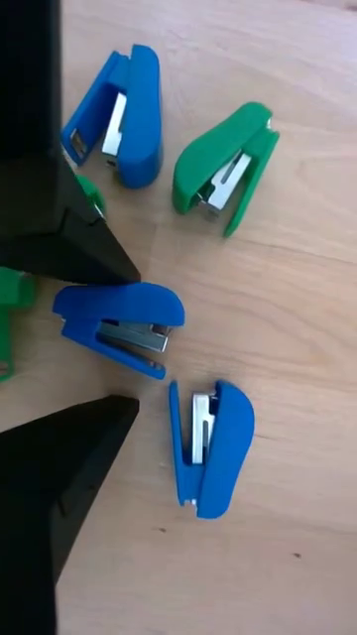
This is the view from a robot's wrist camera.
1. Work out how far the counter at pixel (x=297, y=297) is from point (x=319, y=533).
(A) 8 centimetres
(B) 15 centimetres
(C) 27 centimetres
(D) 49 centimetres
A
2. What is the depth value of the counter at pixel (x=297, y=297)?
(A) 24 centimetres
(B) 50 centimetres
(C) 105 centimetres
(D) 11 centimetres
D
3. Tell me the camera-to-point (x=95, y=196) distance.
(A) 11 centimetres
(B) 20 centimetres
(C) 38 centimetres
A
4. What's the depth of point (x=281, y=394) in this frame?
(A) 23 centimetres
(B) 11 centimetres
B
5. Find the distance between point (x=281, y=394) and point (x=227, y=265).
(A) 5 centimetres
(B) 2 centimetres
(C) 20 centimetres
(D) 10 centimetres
A
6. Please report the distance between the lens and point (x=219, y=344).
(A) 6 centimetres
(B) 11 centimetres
B
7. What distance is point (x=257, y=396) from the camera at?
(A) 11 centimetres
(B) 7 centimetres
A
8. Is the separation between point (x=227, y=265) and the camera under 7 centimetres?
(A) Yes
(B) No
B
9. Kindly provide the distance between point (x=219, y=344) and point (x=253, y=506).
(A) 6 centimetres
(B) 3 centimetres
A
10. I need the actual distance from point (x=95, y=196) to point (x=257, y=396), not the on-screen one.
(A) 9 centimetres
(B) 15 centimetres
A
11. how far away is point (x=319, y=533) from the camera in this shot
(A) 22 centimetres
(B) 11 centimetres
B
